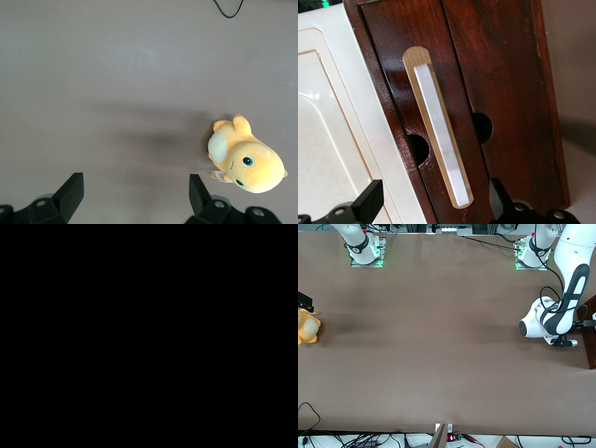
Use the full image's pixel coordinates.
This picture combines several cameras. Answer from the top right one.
Distance between end-effector fingertips and the handle at (440, 135)?
The handle at (440, 135) is located 3.7 cm from the end effector's fingertips.
